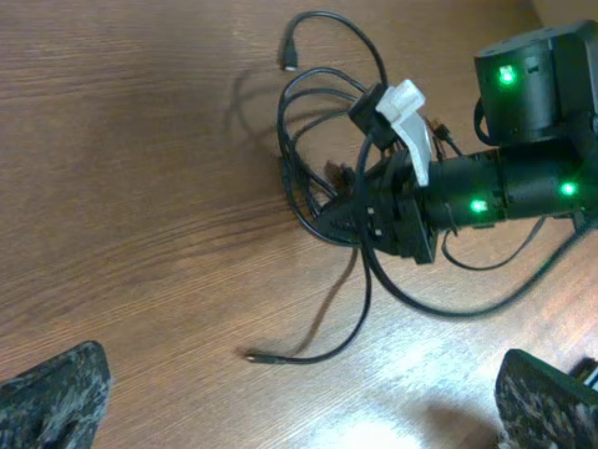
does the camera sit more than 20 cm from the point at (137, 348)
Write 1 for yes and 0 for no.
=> 1
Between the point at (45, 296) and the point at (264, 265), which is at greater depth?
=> The point at (264, 265).
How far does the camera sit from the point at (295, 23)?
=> Roughly 49.4 cm.
